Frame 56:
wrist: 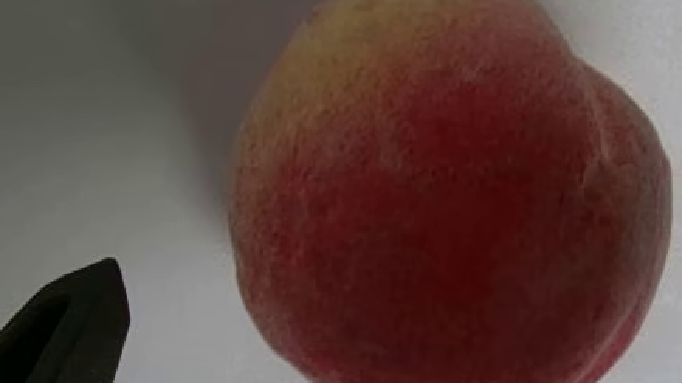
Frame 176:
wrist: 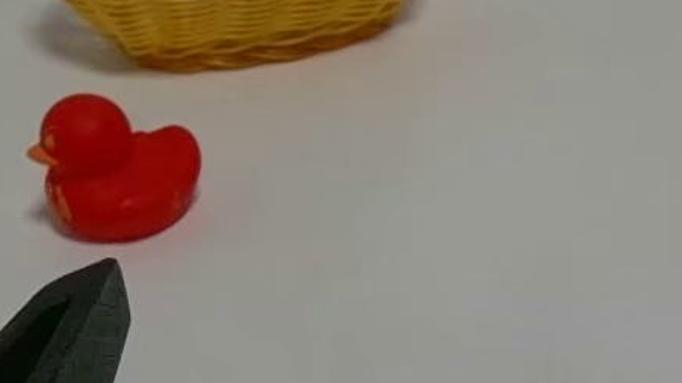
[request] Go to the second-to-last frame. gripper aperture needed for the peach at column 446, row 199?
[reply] About 6.9 cm.
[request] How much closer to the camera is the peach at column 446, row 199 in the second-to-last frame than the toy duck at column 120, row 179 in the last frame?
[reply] 18.3 cm.
